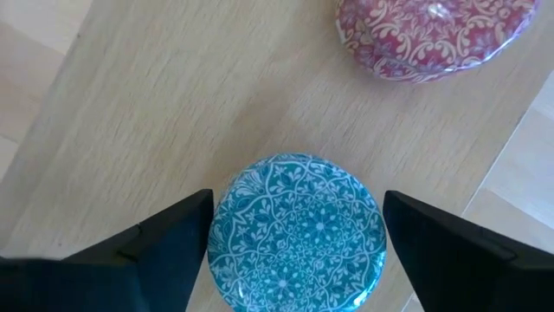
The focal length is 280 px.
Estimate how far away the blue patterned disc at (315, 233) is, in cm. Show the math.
Real span ≈ 5.8 cm
Edges: (210, 233), (384, 233)
Span in pixels = 384 − 210 = 174 px
Distance from the camera = focal length × real span / span in pixels = 280 × 5.8 / 174 = 9.3 cm
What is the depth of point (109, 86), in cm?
12.0
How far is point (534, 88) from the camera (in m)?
0.13
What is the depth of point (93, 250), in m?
0.06
